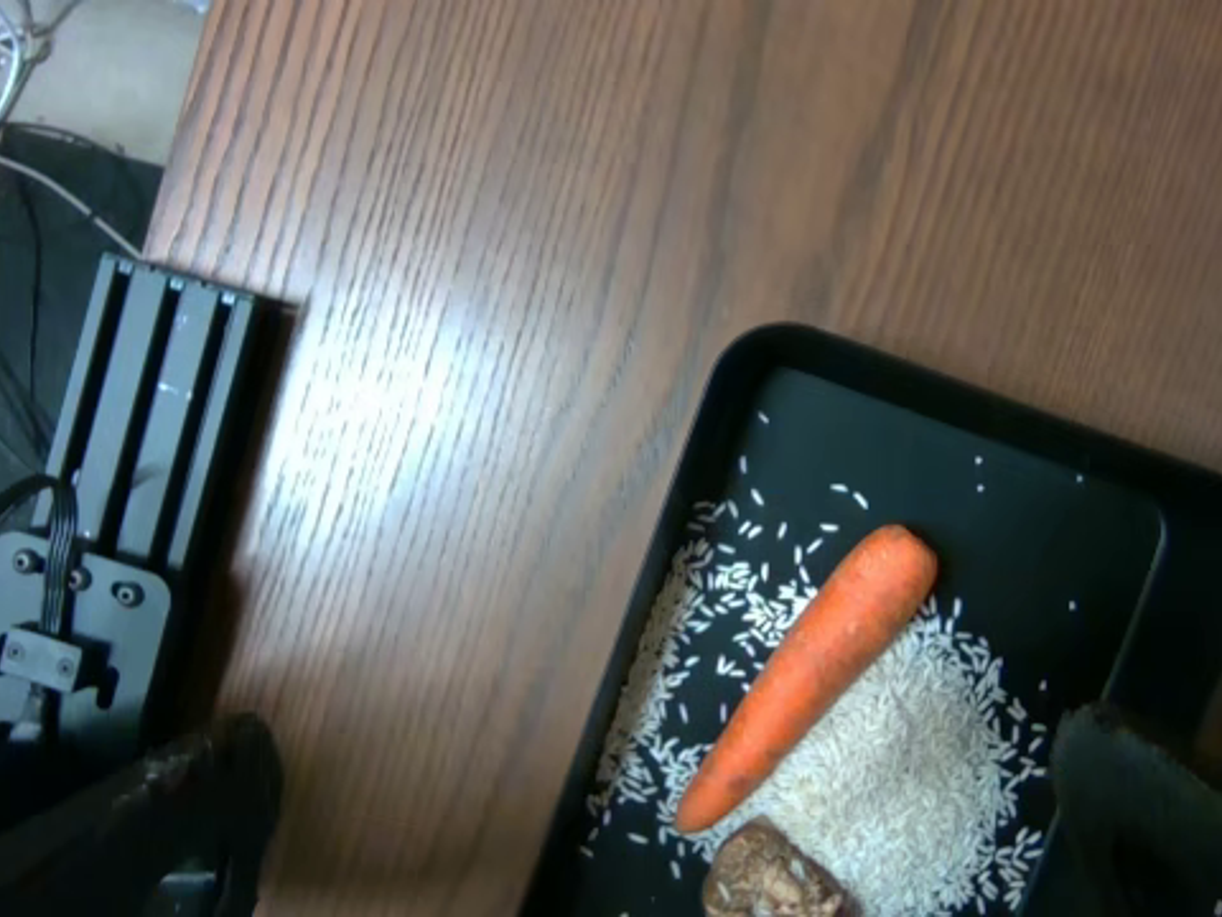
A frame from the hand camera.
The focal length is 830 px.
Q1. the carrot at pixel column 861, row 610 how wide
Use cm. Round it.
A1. 3 centimeters.

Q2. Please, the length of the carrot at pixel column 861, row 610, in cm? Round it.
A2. 13 centimeters.

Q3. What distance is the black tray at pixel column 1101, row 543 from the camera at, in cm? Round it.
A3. 30 centimeters.

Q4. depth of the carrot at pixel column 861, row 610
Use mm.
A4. 277 millimeters.

